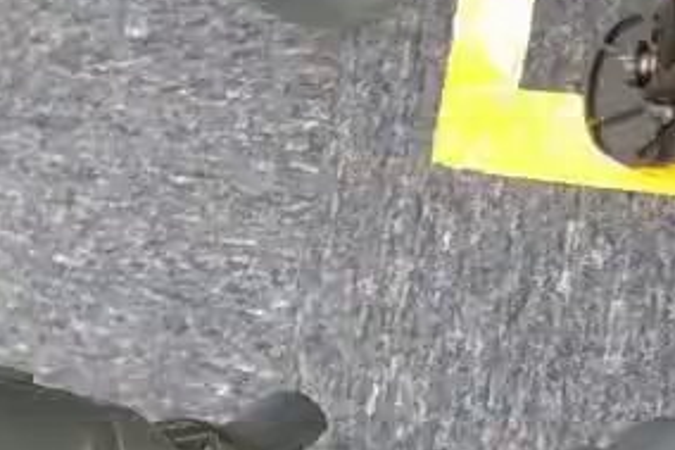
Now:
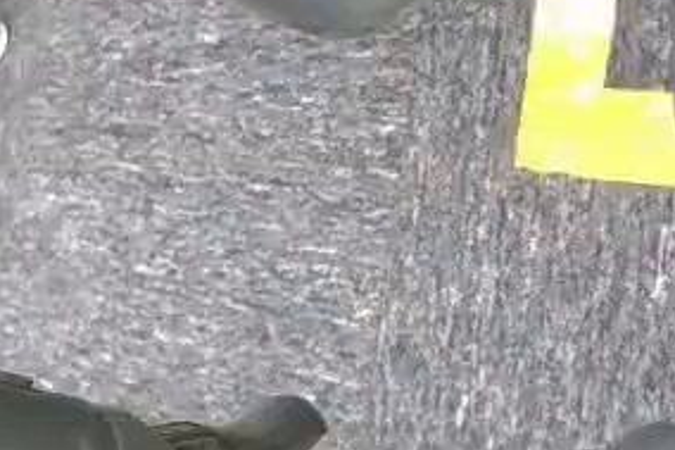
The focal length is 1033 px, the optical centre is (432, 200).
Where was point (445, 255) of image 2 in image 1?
[362, 248]
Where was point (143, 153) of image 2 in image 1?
[67, 144]
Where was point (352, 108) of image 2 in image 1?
[276, 103]
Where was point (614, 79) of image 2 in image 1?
[529, 81]
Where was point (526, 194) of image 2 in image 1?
[441, 189]
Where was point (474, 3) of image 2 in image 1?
[398, 5]
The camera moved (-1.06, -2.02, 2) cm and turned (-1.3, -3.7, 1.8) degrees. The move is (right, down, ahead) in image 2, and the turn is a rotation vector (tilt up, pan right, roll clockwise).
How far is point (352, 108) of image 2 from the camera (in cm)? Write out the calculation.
Match in image 1: (276, 103)
Lens distortion: small
Without the rotation = (276, 103) rotated by (1.3, 3.7, -1.8) degrees = (340, 84)
Shift in y = 84 − 108 = -24 px
Pixels from centre = 84 − 200 = -116 px
Depth = (focal length × move down − pixels from centre × move ahead) / shift = (1033 × (-2.02) − (-116) × 2) / (-24) = (-2086.66 − (-232)) / (-24) = -1854.66 / (-24) = 77.3 cm
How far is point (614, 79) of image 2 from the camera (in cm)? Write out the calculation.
Match in image 1: (529, 81)
Lens distortion: small
Without the rotation = (529, 81) rotated by (1.3, 3.7, -1.8) degrees = (593, 52)
Shift in y = 52 − 79 = -27 px
Pixels from centre = 52 − 200 = -148 px
Depth = (focal length × move down − pixels from centre × move ahead) / shift = (1033 × (-2.02) − (-148) × 2) / (-27) = (-2086.66 − (-296)) / (-27) = -1790.66 / (-27) = 66.3 cm
